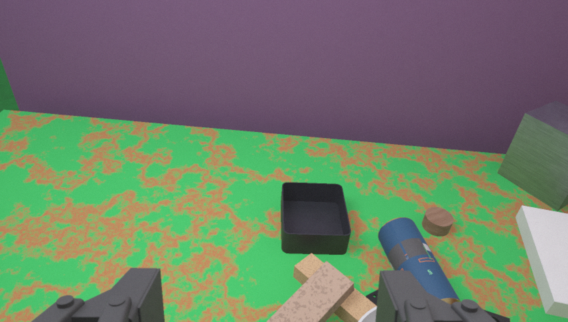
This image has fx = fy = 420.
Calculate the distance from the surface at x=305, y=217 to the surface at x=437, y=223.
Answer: roughly 19 cm
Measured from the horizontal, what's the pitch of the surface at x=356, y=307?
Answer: roughly 0°
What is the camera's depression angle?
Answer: roughly 37°
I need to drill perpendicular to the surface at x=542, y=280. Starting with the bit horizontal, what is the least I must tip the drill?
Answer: roughly 0°
